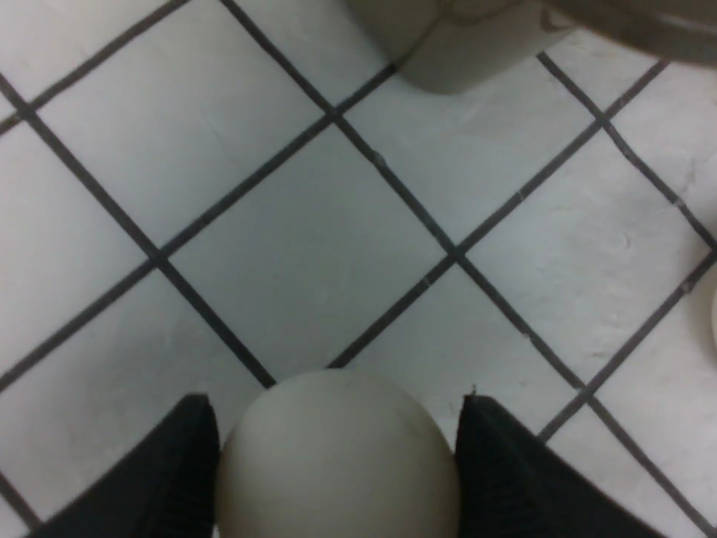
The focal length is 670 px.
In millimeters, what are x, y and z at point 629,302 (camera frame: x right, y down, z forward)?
(59, 7, 151)

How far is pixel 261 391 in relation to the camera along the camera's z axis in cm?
13.2

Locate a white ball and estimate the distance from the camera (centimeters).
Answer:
[334,463], 9.7 centimeters

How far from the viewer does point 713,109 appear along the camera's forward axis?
0.166m

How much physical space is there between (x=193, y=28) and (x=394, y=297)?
7.2cm

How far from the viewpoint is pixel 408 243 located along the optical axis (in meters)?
0.144

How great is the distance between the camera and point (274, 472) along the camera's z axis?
9.8 centimetres

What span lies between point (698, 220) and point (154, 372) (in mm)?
125

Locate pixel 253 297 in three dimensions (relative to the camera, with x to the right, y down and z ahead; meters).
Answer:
(-0.021, 0.006, 0.135)

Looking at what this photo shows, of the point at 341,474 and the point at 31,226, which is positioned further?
the point at 31,226

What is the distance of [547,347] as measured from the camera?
145 mm

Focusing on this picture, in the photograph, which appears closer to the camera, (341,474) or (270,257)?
(341,474)

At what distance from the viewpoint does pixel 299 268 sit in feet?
0.453

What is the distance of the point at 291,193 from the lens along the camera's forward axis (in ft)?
0.463

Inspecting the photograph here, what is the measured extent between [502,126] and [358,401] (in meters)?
0.079

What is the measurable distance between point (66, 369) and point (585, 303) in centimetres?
10.8

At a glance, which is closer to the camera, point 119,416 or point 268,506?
point 268,506

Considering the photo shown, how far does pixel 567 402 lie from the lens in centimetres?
14.4
